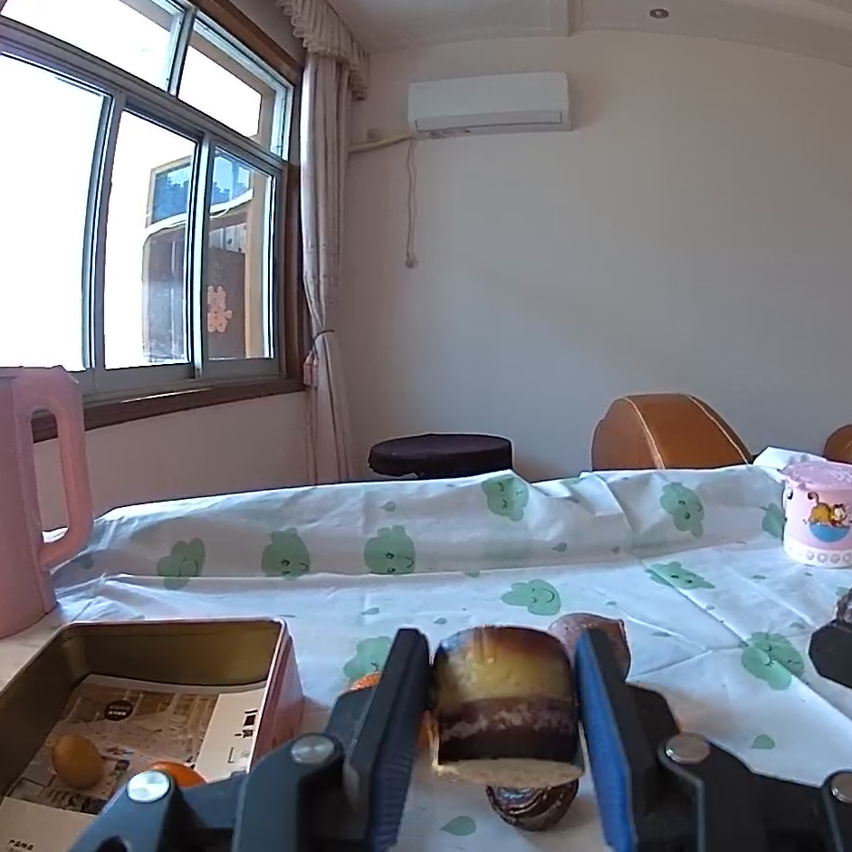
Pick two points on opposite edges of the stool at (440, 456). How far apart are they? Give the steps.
Real size ≈ 57.6 cm
Opposite edges: (368, 456), (512, 456)
Size in pixels = 512 - 368 = 144 px
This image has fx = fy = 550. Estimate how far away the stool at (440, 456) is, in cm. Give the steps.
Depth = focal length × real size / size in pixels = 550 × 57.6 / 144 = 220.0 cm
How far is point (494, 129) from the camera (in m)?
2.29
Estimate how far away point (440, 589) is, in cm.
43.3
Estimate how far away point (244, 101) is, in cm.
179.0
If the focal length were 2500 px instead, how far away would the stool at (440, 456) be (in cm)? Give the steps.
Depth = focal length × real size / size in pixels = 2500 × 57.6 / 144 = 1000.0 cm
